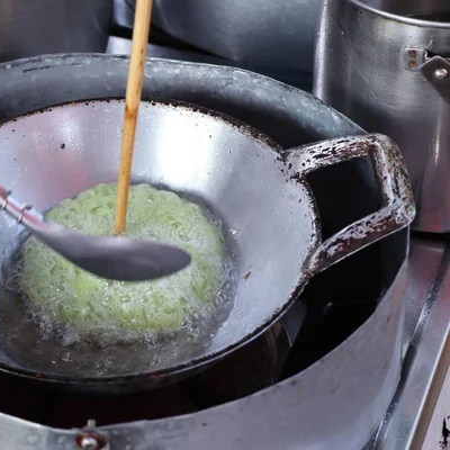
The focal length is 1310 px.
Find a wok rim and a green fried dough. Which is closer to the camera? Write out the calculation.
Wok rim: at (127, 377), depth ≈ 96.6 cm
Green fried dough: at (120, 297), depth ≈ 110.7 cm
Comparison: 96.6 < 110.7
Answer: wok rim
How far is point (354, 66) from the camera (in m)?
1.214
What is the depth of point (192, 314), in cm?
111.0
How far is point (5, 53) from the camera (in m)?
1.288
